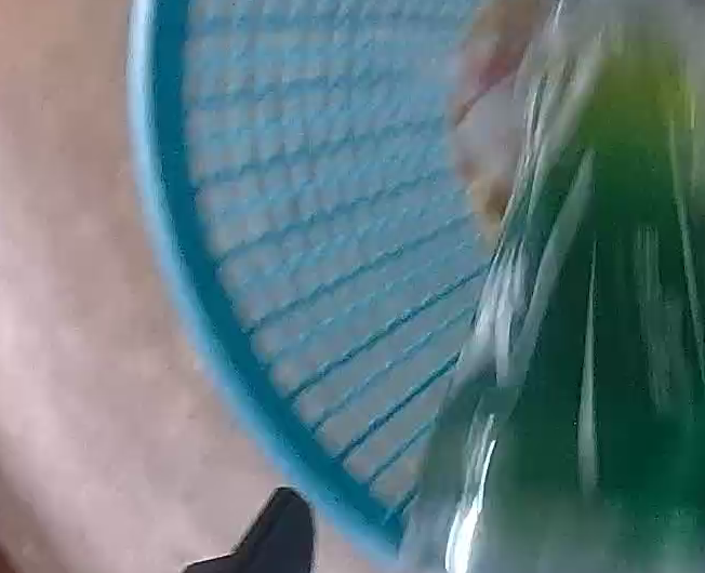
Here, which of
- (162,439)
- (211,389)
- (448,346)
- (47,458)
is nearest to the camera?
(448,346)

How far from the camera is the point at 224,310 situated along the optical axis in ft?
0.71

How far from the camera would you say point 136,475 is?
819 mm

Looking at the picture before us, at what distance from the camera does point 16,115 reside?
72.9cm

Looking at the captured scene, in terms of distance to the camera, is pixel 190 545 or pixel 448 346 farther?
pixel 190 545

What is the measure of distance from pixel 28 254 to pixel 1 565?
1.35 m

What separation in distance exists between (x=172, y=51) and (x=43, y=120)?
576mm

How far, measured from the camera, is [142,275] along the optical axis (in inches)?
24.30

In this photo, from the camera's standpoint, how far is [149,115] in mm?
198

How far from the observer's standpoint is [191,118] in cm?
21.0

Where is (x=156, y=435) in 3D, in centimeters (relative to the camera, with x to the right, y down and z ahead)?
(-23.1, 16.3, 72.9)

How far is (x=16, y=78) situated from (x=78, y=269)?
245 mm

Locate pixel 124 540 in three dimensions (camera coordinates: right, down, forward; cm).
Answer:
(-38.9, 39.1, 98.3)

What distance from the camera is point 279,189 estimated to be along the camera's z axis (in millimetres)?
227

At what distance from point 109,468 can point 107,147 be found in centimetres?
49.3

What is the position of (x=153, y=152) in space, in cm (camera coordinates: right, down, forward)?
(-6.5, -4.2, 20.2)

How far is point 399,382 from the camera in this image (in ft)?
0.73

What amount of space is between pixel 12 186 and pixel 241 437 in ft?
1.61

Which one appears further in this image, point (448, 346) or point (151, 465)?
point (151, 465)

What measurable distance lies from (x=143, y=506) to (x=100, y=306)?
1.016ft

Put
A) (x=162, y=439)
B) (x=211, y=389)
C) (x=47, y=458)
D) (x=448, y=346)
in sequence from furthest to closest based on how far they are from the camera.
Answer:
(x=47, y=458) → (x=162, y=439) → (x=211, y=389) → (x=448, y=346)

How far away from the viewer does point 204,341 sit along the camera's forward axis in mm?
211

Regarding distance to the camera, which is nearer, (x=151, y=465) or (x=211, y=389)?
(x=211, y=389)
